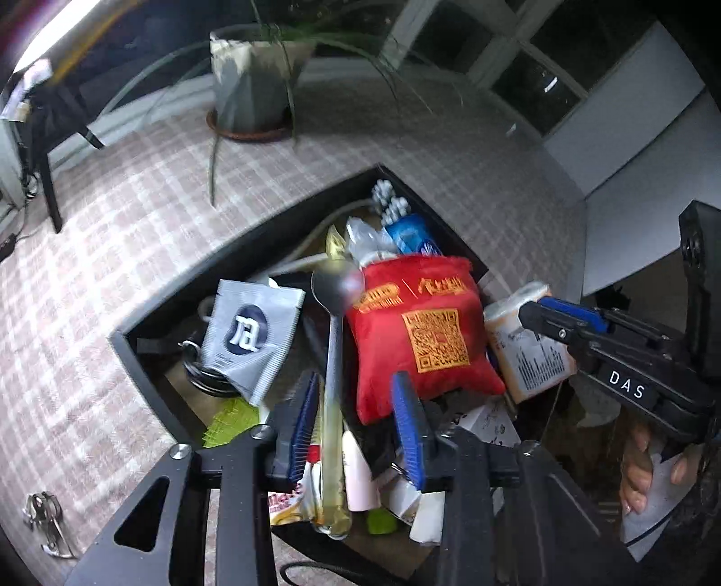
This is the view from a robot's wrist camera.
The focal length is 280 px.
Query: Would point column 365, row 248 be farther from the viewpoint than point column 450, row 338?
Result: yep
Query: What's the distance between point column 377, row 378 and the grey sachet located at column 248, row 334, in meters?
Result: 0.089 meters
Query: Let me know the depth of the black box located at column 149, row 360. Answer in meters.
Result: 0.161 meters
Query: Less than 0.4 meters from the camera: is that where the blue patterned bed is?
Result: The camera can't see the blue patterned bed from here.
Query: Do you see a red pouch anywhere?
Result: yep
Query: How far away from the viewer does point column 444, row 336 sit, in meters?
Result: 0.163 meters
